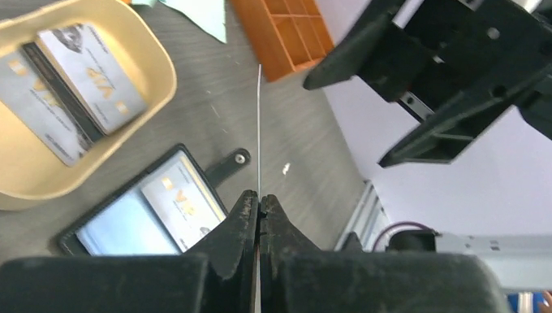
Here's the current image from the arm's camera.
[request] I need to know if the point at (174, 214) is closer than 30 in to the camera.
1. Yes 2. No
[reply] 1.
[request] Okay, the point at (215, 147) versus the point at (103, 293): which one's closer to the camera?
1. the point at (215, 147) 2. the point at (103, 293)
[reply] 2.
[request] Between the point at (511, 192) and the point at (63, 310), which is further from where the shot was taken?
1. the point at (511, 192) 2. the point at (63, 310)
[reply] 1.
